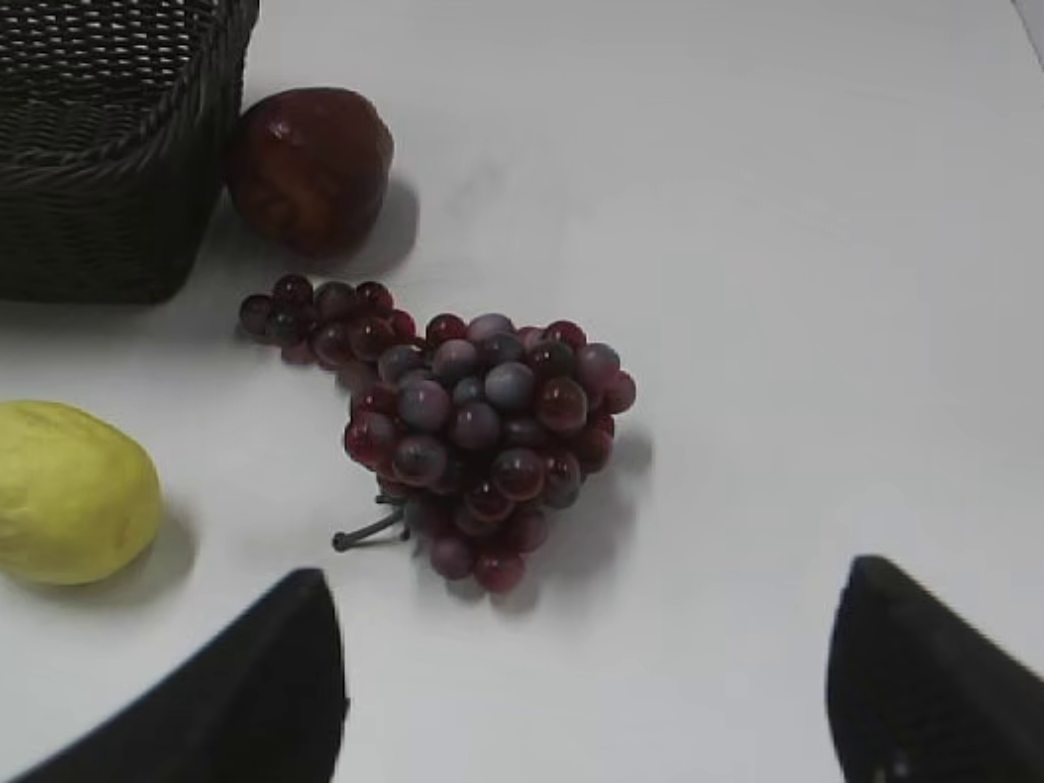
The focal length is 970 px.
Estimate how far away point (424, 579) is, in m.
0.37
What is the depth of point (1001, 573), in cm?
37.6
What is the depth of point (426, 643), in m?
0.35
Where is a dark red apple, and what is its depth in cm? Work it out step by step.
Location: (312, 165)
Endpoints: (281, 247), (335, 87)
Span in pixels = √((335 - 281)² + (247 - 87)²) = 169 px
Actual span ≈ 7.6 cm
Depth = focal length × actual span / span in pixels = 970 × 7.6 / 169 = 43.6 cm
